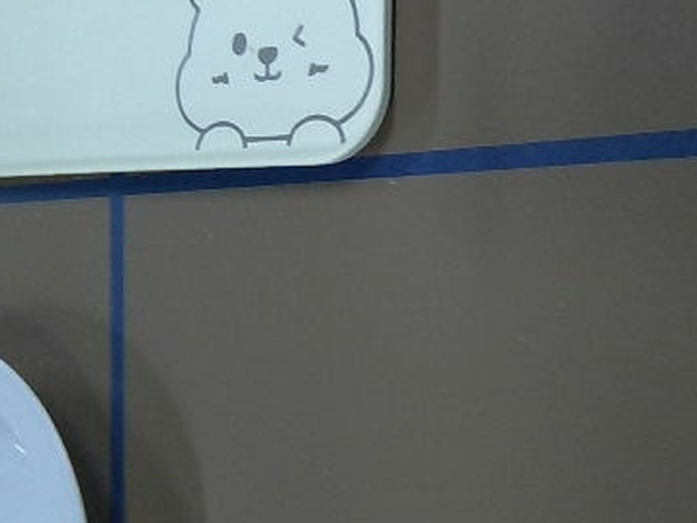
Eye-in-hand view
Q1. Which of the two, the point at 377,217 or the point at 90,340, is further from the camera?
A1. point at 90,340

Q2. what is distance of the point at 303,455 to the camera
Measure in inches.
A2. 16.2

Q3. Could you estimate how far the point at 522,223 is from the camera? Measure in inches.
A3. 13.9

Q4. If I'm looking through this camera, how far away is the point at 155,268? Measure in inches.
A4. 18.4

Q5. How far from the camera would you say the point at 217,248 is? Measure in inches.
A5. 17.4

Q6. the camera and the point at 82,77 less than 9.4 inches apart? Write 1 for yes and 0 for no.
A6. 0

